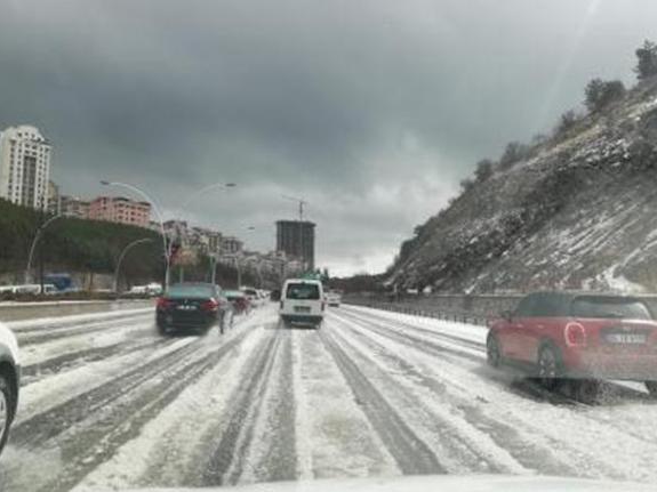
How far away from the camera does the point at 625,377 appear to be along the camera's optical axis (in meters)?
13.4

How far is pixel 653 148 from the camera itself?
62.9 meters

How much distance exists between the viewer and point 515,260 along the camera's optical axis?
69261mm

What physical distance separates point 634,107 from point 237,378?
70.1 m

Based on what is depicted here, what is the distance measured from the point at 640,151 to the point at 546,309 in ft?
173

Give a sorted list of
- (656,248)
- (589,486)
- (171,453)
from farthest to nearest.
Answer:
(656,248), (171,453), (589,486)

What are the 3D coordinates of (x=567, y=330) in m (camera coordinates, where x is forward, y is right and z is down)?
(13.72, 3.25, 1.15)

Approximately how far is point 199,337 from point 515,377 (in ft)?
41.1

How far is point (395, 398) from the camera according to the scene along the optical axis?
40.1 feet

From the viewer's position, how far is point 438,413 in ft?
35.5

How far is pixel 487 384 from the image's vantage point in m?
14.7

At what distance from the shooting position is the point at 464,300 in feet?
174

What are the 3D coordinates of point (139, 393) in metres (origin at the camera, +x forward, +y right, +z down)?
(12.20, -2.32, 1.81)

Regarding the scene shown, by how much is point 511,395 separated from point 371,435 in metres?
4.51

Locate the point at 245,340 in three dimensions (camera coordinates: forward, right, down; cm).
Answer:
(2580, -216, 246)

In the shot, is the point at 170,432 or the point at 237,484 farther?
the point at 170,432

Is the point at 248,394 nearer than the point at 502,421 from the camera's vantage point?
No

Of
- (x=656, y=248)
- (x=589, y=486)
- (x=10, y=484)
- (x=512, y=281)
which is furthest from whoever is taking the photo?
(x=512, y=281)

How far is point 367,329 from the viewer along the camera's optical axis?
36.5 m

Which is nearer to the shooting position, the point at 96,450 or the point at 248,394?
the point at 96,450

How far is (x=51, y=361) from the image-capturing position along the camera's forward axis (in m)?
16.5

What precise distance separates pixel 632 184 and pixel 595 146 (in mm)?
11576

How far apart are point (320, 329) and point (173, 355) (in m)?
17.0
